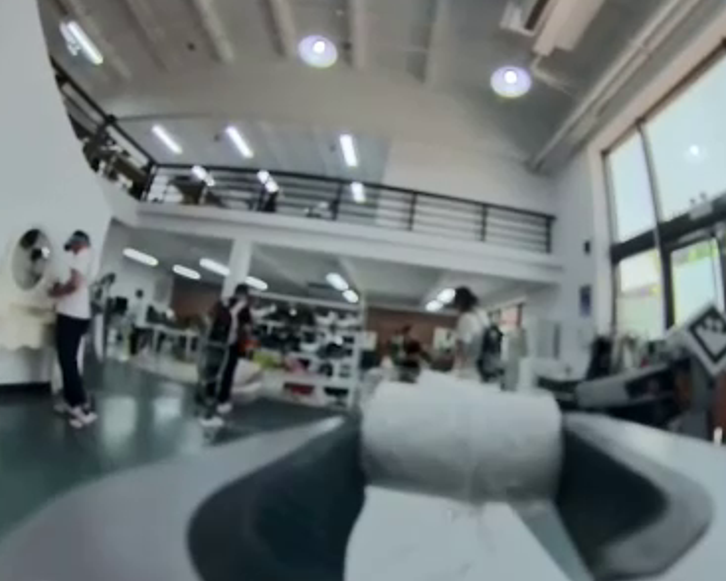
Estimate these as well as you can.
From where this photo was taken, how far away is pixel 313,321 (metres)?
4.628m
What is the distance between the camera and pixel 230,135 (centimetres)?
714.7cm
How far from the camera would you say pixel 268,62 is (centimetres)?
538.0cm
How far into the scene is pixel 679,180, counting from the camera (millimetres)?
2014mm
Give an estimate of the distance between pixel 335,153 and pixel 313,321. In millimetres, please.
4872mm
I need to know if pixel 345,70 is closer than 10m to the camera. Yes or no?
yes
